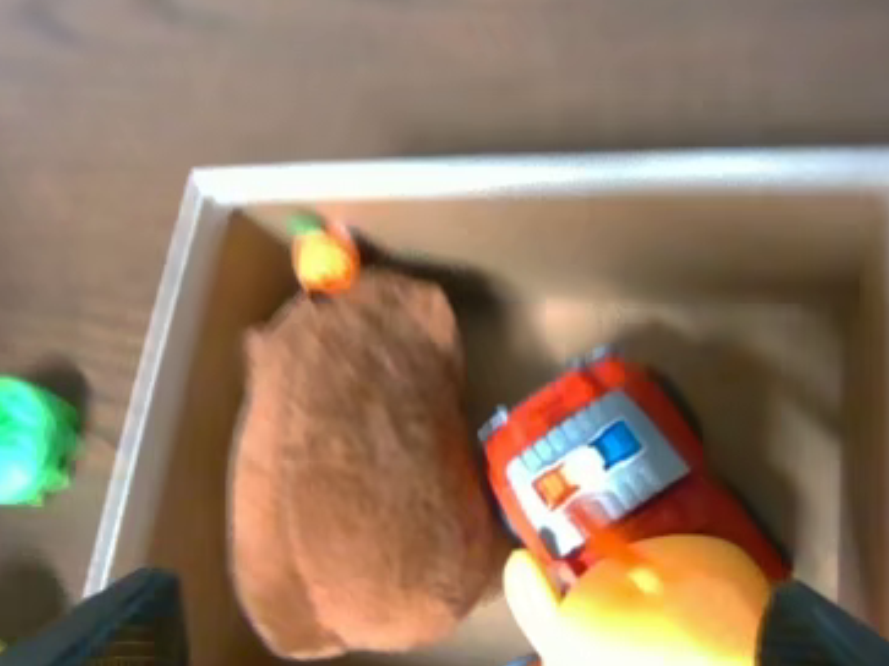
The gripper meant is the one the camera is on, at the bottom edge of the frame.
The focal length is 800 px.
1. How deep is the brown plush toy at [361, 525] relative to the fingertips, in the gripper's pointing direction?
9 centimeters
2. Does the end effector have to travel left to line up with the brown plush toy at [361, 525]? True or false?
true
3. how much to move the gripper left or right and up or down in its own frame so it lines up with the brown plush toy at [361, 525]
left: 3 centimeters, then down: 5 centimeters
